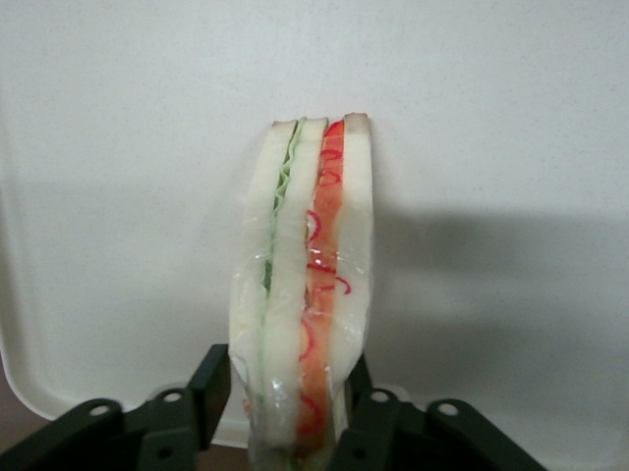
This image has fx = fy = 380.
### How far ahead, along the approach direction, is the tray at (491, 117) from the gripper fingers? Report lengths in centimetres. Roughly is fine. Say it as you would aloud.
two centimetres

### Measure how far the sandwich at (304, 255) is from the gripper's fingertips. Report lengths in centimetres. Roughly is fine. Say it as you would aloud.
five centimetres

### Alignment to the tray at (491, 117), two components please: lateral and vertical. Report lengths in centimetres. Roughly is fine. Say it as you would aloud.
nine centimetres right and eleven centimetres up

